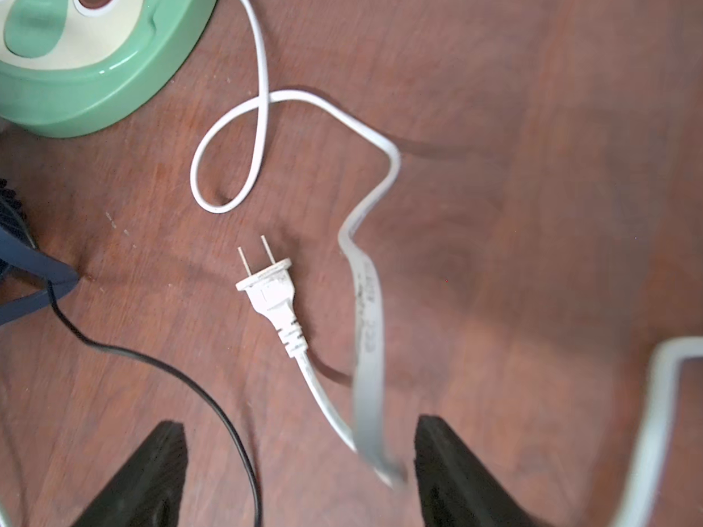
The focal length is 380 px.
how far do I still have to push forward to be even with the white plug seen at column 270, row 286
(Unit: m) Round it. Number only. 0.09
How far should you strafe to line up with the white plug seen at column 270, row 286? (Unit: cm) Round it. 2 to the left
